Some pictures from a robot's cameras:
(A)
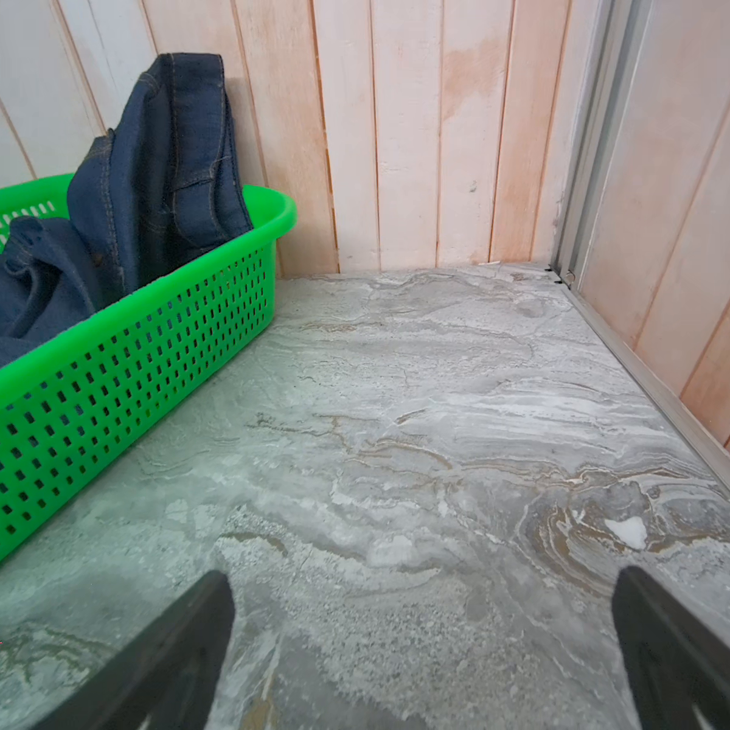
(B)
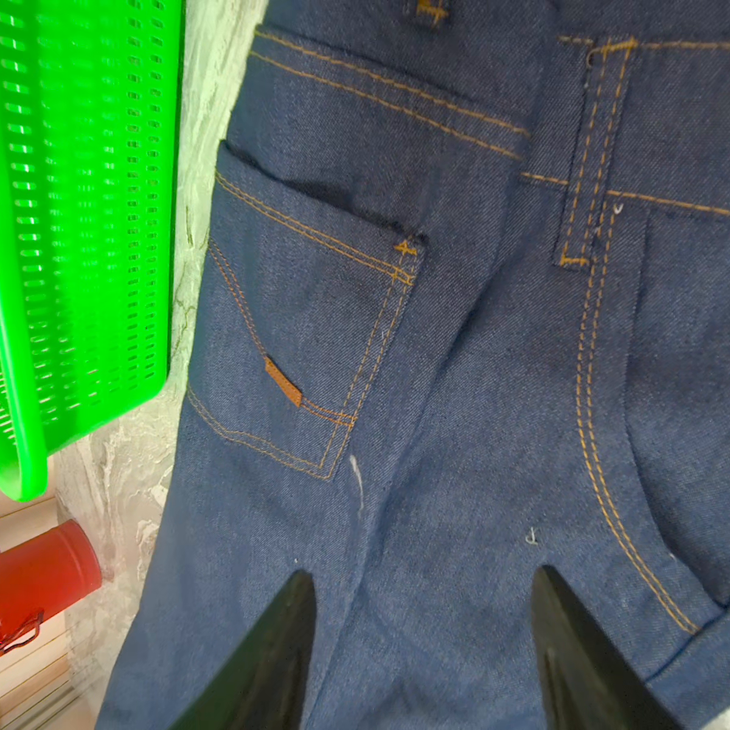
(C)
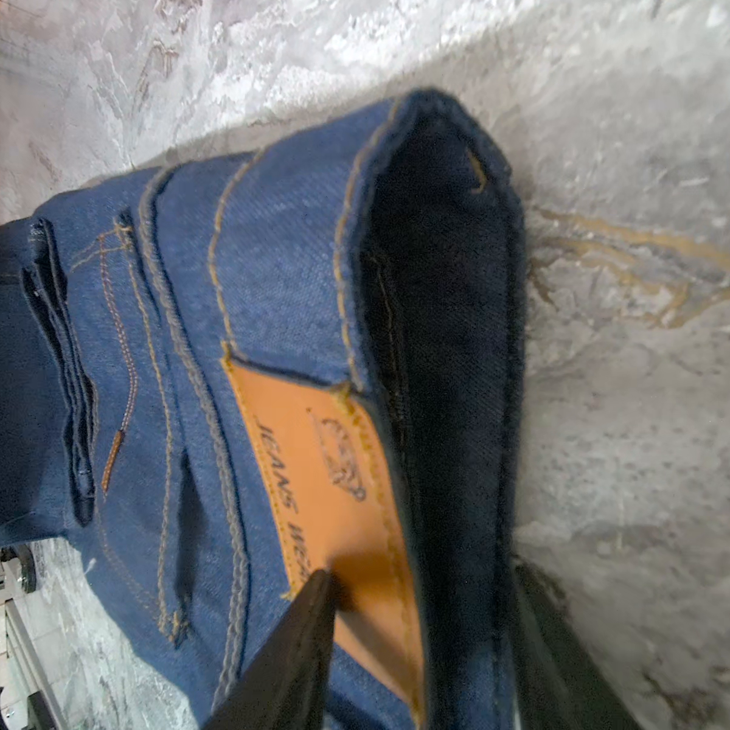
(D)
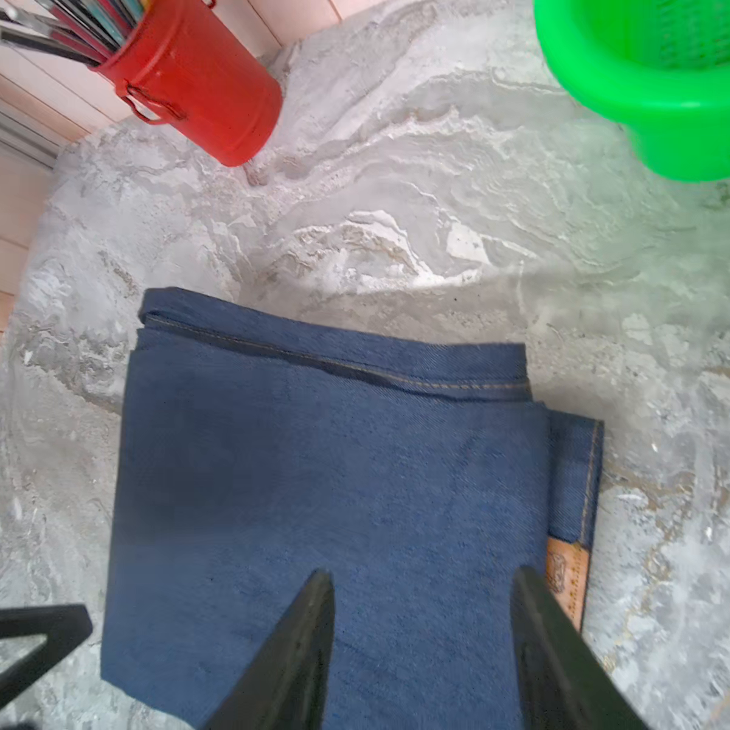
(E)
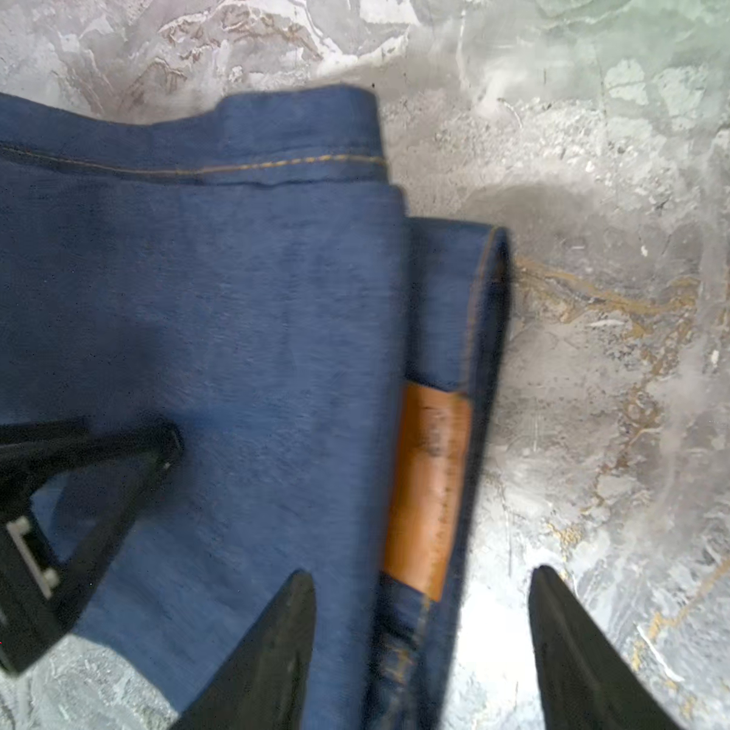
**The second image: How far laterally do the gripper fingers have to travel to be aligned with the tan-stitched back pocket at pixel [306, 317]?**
Left 4.9 centimetres

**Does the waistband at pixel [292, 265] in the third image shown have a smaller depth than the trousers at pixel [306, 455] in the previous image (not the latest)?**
Yes

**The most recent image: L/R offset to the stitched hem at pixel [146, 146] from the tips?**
Left 11.4 centimetres

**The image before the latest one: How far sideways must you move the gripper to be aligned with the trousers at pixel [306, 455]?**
Left 6.1 centimetres

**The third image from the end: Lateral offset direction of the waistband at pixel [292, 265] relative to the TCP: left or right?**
Left

